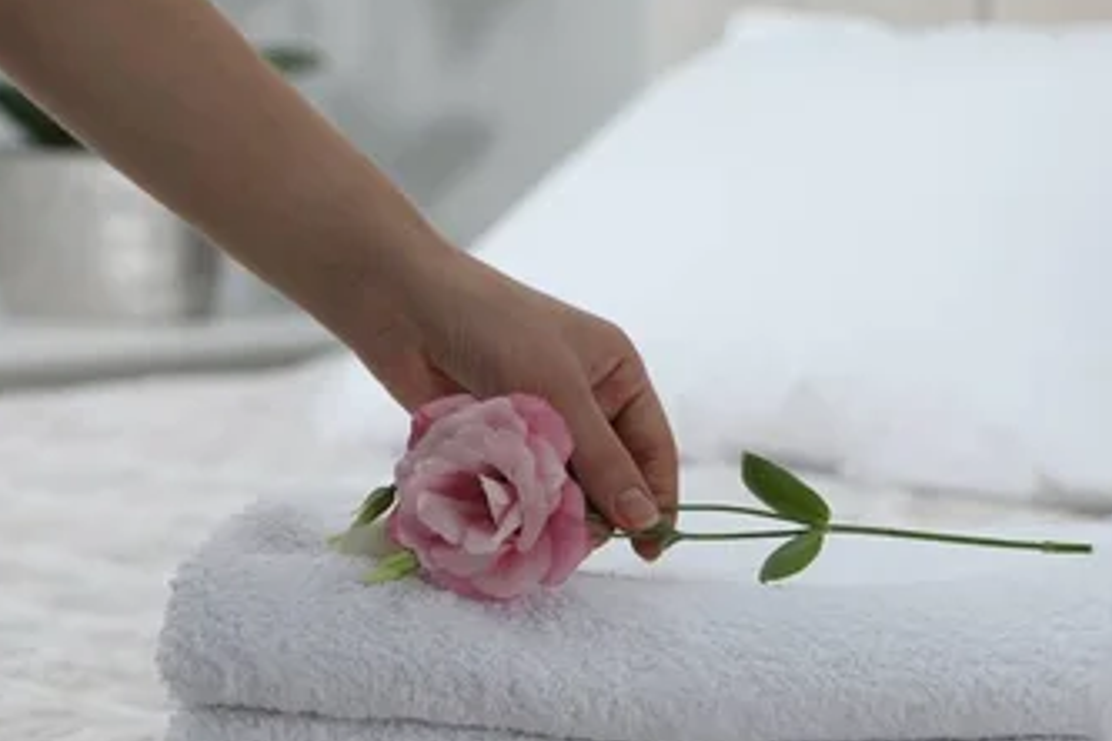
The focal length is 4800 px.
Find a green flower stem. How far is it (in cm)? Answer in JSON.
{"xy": [853, 529], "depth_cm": 148.7}
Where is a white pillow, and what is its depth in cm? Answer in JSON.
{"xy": [973, 235], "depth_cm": 237.3}
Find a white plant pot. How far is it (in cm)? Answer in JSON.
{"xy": [88, 245], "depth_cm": 340.4}
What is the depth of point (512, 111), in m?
3.565
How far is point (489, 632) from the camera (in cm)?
141.7
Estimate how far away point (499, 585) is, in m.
1.420
